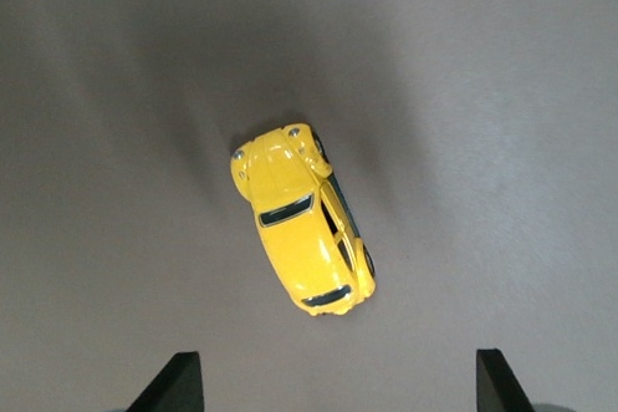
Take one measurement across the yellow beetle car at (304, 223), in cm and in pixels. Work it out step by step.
Real span ~ 10.0 cm
Opposite edges: (265, 135), (345, 313)
Apparent span = sqrt((345 - 265)**2 + (313 - 135)**2) = 195 px
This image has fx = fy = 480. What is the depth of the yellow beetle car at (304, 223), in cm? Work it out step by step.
Depth = focal length * real span / apparent span = 480 * 10.0 / 195 = 24.6 cm
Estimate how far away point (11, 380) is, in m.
0.298
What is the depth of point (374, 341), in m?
0.280
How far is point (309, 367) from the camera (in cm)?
28.6
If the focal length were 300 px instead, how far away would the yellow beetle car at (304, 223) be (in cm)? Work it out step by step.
Depth = focal length * real span / apparent span = 300 * 10.0 / 195 = 15.4 cm
